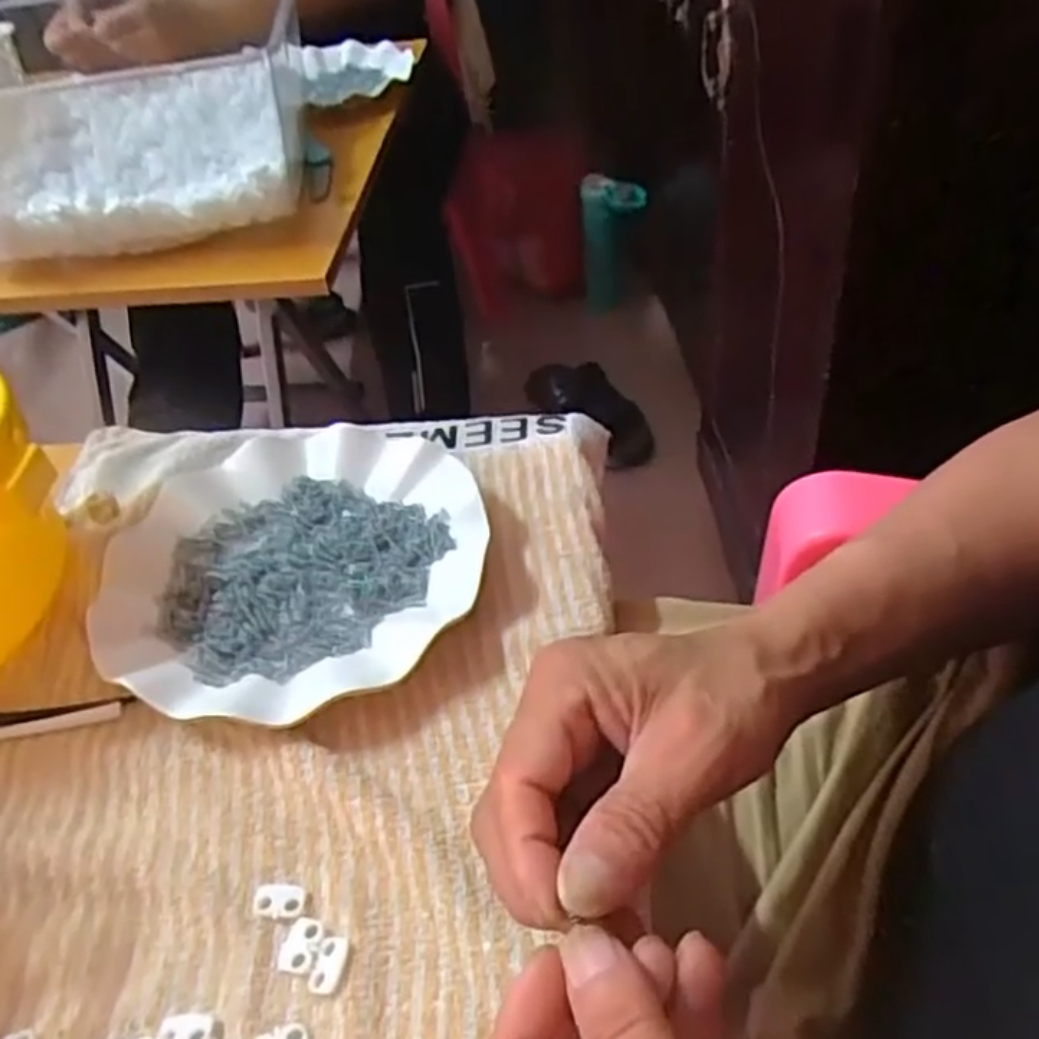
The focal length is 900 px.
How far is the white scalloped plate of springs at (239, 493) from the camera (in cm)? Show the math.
Edge pixels: (100, 576), (482, 576)
Real span ≈ 18.6 cm
Span in the image = 482 - 100 = 382 px
Distance = focal length × real span / span in the image = 900 × 18.6 / 382 = 43.8 cm
